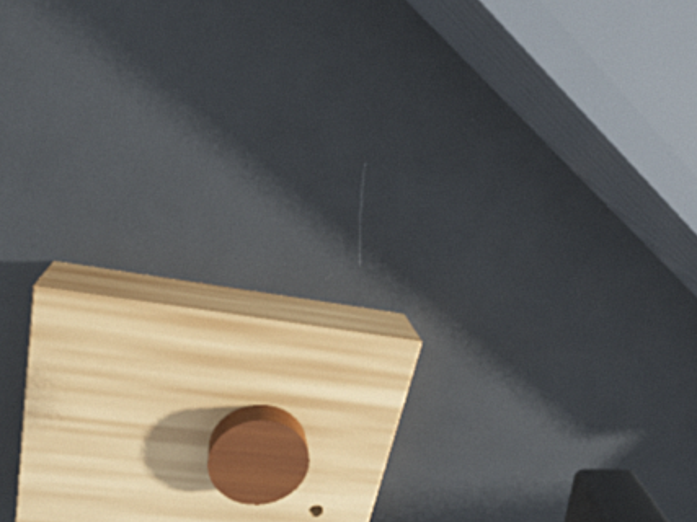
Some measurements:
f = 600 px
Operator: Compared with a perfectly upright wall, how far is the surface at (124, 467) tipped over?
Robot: 90°
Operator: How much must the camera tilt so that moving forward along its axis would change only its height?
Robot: 22°
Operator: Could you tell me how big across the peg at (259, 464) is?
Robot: 24mm
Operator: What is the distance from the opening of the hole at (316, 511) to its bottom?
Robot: 4mm
